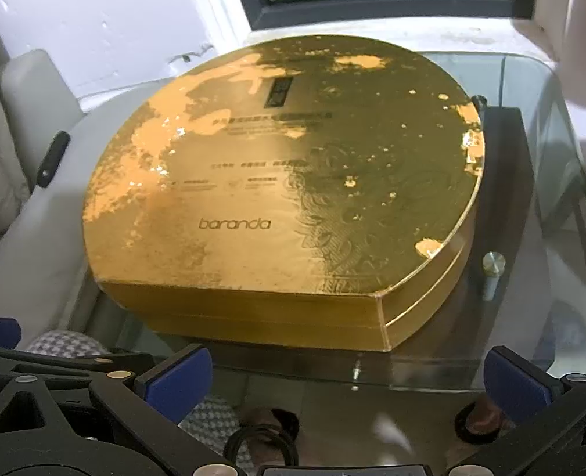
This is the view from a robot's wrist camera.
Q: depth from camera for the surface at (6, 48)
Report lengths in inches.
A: Roughly 26.2 inches from the viewpoint.
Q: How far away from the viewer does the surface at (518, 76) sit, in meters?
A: The camera is 0.556 meters from the surface at (518, 76).
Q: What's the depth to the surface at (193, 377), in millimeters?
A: I'd estimate 116 millimeters.
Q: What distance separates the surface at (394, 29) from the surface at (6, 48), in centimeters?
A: The distance is about 74.2 centimeters.
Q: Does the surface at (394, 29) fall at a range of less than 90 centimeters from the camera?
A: yes
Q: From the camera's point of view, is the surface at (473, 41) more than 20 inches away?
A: yes
